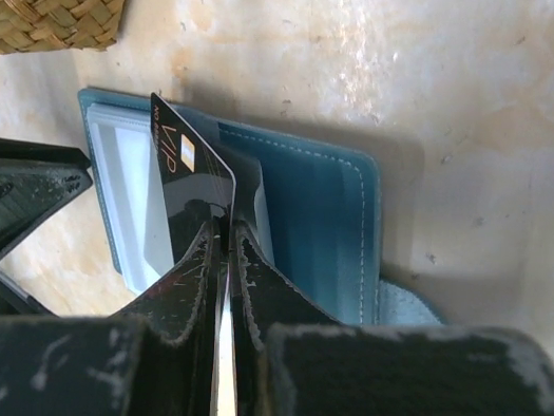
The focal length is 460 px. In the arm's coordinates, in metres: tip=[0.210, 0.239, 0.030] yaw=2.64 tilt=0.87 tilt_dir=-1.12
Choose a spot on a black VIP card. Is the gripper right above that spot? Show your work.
Black VIP card: pixel (197, 175)
Where the gripper would land: (266, 208)
Error right in the picture ≈ -0.010 m
Error up in the picture ≈ 0.016 m
Picture right, in the arm's axes = (cos(yaw), sin(yaw)) = (cos(2.64), sin(2.64)) = (-0.877, 0.481)
Picture up, in the arm's axes = (-sin(yaw), cos(yaw)) = (-0.481, -0.877)
Move = error right × picture right + error up × picture up = -0.010 × (-0.877, 0.481) + 0.016 × (-0.481, -0.877) = (0.001, -0.019) m
Target = tip + move = (0.210, 0.239) + (0.001, -0.019) = (0.211, 0.220) m
Length of the move = √(0.001² + (-0.019)²) = 0.019 m
Lined up (within 0.02 m)? 0.019 < 0.02, so yes
